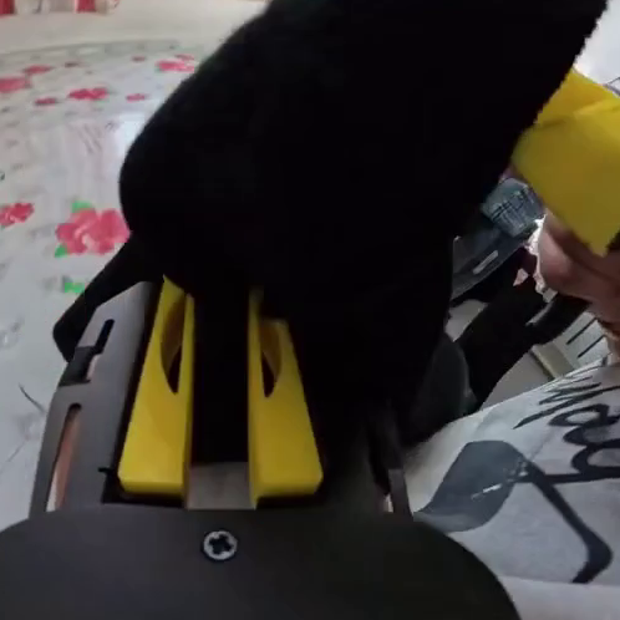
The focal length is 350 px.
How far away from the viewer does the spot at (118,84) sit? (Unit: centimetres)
The spot at (118,84) sits about 100.7 centimetres away.
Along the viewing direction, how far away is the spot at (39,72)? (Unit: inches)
Looks like 36.7 inches.
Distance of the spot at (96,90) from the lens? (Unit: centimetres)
92.3 centimetres, roughly.
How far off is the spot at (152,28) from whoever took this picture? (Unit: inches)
It's roughly 52.1 inches from the lens.
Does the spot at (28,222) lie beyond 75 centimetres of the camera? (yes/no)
no
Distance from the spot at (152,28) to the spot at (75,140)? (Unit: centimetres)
About 125.0 centimetres.
